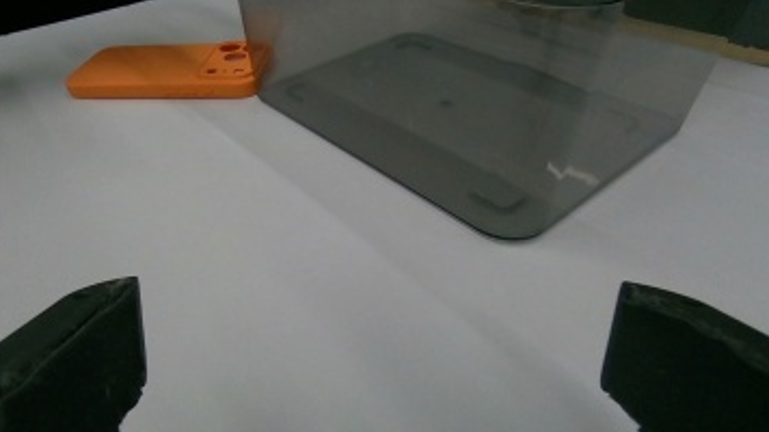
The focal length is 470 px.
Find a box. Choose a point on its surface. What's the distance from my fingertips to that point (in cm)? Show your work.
Where the fingertips would meet: pixel (362, 284), depth ~ 11.2 cm
Box: pixel (482, 117), depth ~ 18.5 cm
Forward = object depth - fingertip depth = 18.5 - 11.2 = 7.3 cm
Right of the fingertips ~ 5.3 cm
Down from the fingertips ~ -6.2 cm
Straight-line distance = sqrt(forward**2 + right**2 + down**2) = sqrt(7.3**2 + 5.3**2 + (-6.2)**2) = 10.9 cm
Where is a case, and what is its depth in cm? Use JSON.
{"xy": [163, 72], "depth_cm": 35.2}
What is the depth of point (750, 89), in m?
0.291
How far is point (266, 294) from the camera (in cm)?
20.0
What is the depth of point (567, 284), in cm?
19.2
